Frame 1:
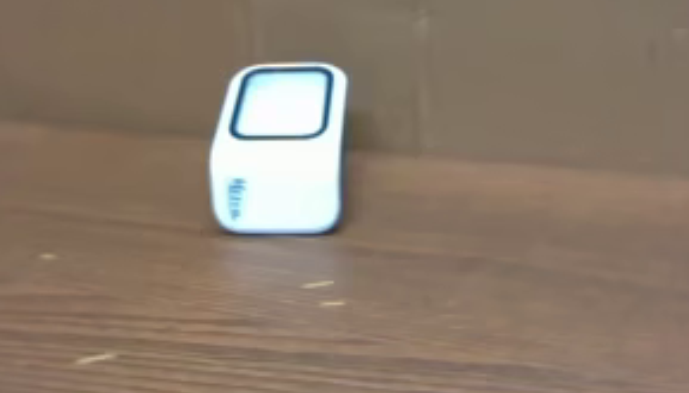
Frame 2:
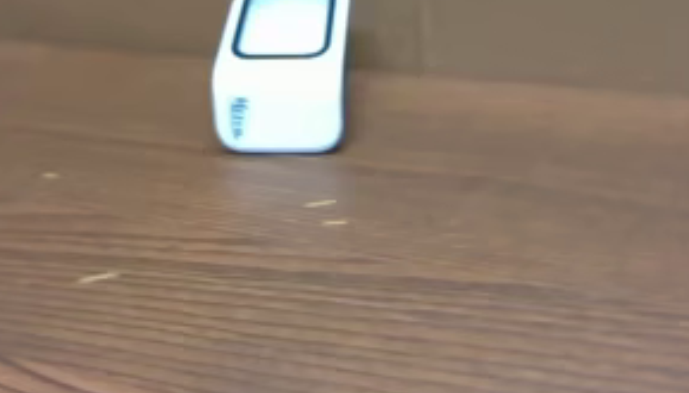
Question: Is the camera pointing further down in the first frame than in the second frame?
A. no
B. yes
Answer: A

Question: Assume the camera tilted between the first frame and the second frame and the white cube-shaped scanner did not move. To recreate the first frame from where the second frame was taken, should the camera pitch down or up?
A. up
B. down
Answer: A

